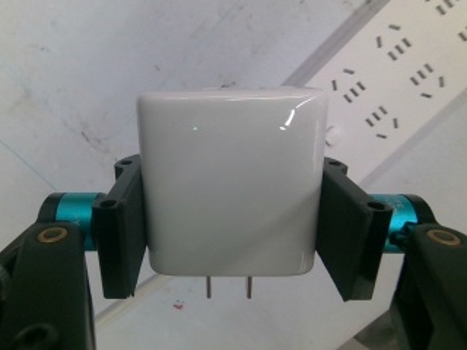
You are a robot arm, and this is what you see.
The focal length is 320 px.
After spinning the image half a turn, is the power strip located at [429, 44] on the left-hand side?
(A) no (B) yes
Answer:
B
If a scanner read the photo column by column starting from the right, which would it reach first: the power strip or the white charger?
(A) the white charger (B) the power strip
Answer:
B
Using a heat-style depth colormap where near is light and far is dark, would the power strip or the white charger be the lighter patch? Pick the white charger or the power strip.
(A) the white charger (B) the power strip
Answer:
A
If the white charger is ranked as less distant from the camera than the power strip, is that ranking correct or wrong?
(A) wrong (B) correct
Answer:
B
